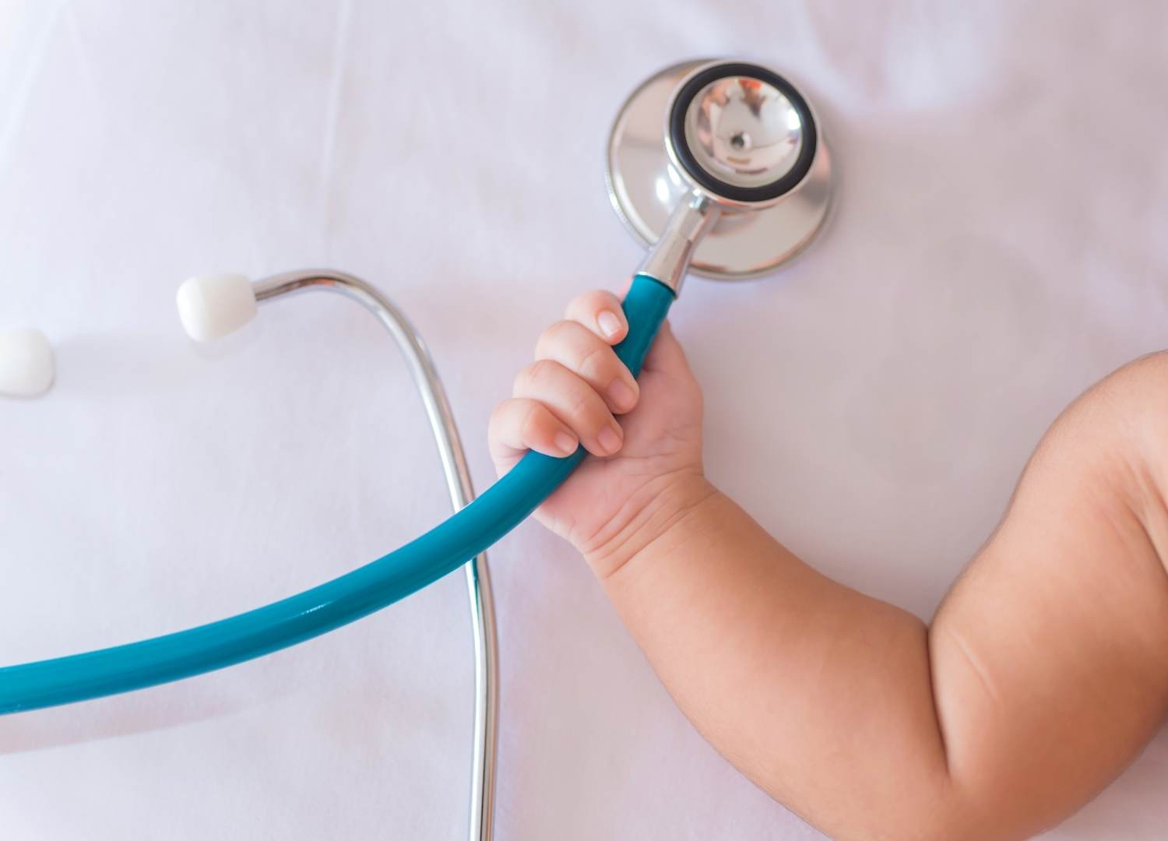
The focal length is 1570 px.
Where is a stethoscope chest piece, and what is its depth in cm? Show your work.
Position in the image: (722, 163)
Endpoints: (626, 103), (822, 224)
Size in pixels = sqrt((822 - 626)**2 + (224 - 103)**2) = 230 px
Physical size ~ 4.6 cm
Depth = focal length * physical size / size in pixels = 1570 * 4.6 / 230 = 31.4 cm
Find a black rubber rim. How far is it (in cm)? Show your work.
Position in the image: (719, 182)
Endpoints: (677, 96), (807, 170)
Size in pixels = sqrt((807 - 677)**2 + (170 - 96)**2) = 150 px
Physical size ~ 3.0 cm
Depth = focal length * physical size / size in pixels = 1570 * 3.0 / 150 = 31.4 cm
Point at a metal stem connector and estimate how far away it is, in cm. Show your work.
Position in the image: (680, 241)
Endpoints: (656, 279), (705, 196)
Size in pixels = sqrt((705 - 656)**2 + (279 - 196)**2) = 96 px
Physical size ~ 1.8 cm
Depth = focal length * physical size / size in pixels = 1570 * 1.8 / 96 = 29.4 cm
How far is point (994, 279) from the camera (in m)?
0.329
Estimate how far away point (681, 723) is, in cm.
30.0
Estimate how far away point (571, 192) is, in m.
0.331
